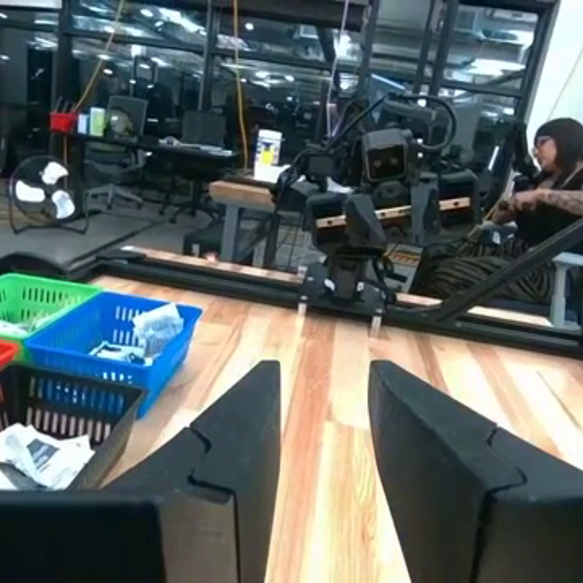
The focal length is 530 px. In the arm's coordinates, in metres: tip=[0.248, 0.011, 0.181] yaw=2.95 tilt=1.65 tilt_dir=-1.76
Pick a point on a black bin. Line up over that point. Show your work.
Black bin: at (73, 405)
Spot straight below the gripper: below the image
Offset right in the image ≈ -0.150 m
Offset up in the image ≈ 0.254 m
Image right, in the arm's axes = (cos(yaw), sin(yaw)) = (cos(2.95), sin(2.95)) = (-0.982, 0.190)
Image up, in the arm's axes = (-sin(yaw), cos(yaw)) = (-0.190, -0.982)
Move = offset right · image right + offset up · image up = -0.150 · (-0.982, 0.190) + 0.254 · (-0.190, -0.982) = (0.099, -0.278) m
Goal = tip + move = (0.248, 0.011) + (0.099, -0.278) = (0.347, -0.267) m
Length of the move = √(0.099² + (-0.278)²) = 0.295 m
Lined up before moving (within 0.02 m)? 0.295 ≥ 0.02, so no
